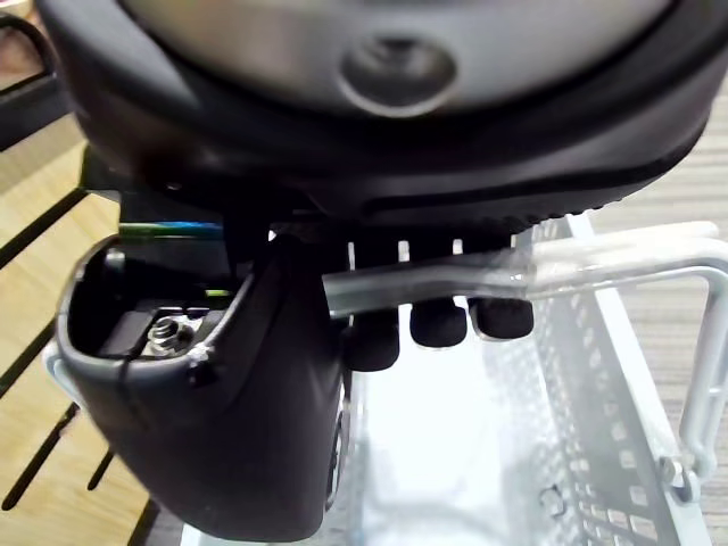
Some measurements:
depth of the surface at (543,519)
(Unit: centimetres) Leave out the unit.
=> 26.7
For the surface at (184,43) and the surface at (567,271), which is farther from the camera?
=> surface at (567,271)
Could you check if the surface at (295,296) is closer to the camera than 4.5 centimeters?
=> No
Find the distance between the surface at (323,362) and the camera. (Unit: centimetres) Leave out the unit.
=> 8.8
